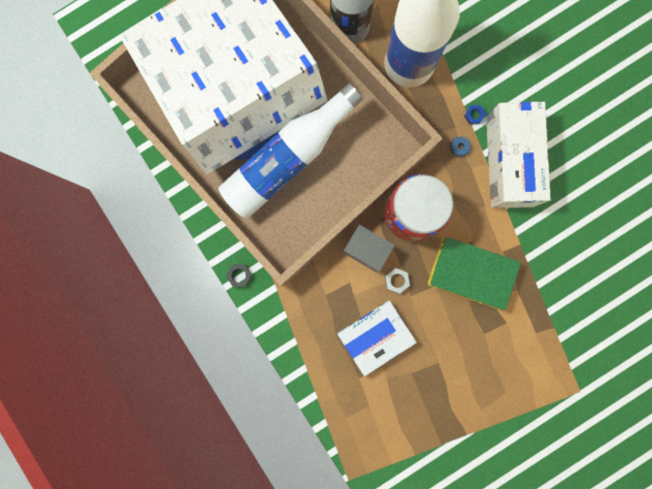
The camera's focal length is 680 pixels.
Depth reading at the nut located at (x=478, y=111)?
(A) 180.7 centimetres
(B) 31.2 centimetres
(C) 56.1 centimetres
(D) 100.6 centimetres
(D) 100.6 centimetres
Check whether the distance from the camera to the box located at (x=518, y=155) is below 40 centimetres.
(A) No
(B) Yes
(A) No
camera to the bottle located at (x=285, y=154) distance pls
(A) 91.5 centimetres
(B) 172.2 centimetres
(A) 91.5 centimetres
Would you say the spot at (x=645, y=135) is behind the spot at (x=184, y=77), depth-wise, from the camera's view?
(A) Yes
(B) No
(A) Yes
